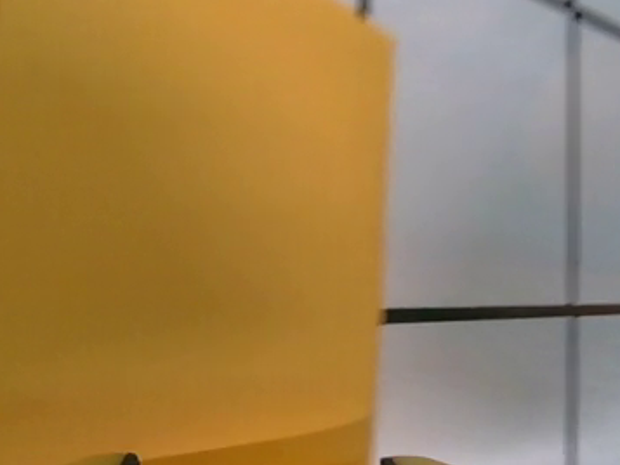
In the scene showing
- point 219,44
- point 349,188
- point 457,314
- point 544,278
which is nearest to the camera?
point 219,44

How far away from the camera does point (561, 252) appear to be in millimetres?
228

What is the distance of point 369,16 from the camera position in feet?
0.56

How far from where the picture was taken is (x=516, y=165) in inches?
8.32

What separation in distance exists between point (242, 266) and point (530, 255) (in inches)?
4.31

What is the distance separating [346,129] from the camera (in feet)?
0.53

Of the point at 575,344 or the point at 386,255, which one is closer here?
the point at 386,255

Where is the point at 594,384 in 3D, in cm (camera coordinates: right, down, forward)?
(9.6, 5.2, 24.0)

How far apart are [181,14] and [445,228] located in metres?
0.09

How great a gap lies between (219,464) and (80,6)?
0.09 meters

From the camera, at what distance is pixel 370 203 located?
0.17m

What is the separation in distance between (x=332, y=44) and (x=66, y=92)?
0.07 metres

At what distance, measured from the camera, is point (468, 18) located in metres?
0.20

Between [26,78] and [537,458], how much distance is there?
182 millimetres

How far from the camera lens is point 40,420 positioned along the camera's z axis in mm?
112

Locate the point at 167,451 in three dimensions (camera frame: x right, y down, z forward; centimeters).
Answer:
(-2.7, 4.2, 12.8)

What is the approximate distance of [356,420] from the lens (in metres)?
0.16

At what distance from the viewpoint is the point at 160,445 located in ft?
0.42

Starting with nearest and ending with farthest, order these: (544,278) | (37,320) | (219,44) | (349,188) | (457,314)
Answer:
(37,320), (219,44), (349,188), (457,314), (544,278)

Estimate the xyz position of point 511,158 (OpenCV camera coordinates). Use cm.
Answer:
(5.9, -2.2, 20.9)

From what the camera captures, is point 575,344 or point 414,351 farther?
point 575,344

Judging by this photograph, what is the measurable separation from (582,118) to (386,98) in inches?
3.87

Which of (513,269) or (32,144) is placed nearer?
(32,144)
